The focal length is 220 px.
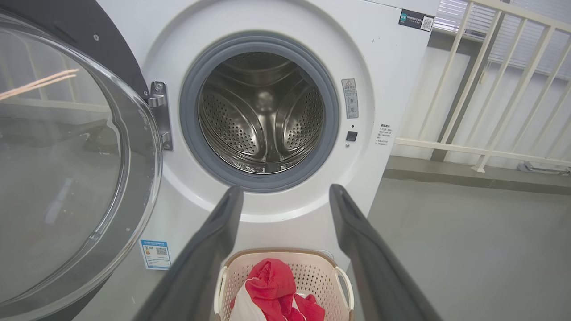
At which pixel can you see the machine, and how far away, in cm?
[392,89], 43.1 cm

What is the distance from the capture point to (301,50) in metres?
0.403

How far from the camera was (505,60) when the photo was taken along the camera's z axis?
128.6 cm

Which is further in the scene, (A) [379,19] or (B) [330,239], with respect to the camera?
(B) [330,239]

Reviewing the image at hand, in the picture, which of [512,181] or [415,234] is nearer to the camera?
[415,234]

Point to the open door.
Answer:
(67, 169)

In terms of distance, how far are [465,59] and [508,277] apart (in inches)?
52.07

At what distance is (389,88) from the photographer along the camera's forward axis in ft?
1.411

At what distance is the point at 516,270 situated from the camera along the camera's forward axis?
0.830m

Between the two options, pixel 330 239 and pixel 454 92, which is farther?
pixel 454 92

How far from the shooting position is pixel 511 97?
1406 millimetres

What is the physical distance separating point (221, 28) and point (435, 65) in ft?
4.915

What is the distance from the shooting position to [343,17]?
371 millimetres

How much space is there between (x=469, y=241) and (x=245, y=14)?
122.5cm

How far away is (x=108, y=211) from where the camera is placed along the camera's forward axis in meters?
0.327

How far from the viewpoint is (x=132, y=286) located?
0.589 metres

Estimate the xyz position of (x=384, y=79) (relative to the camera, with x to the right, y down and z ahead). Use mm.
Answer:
(191, -186, 422)

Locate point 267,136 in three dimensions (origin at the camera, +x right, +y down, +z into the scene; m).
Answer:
(-0.080, -0.147, 0.854)

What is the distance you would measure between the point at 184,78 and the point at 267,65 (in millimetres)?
357
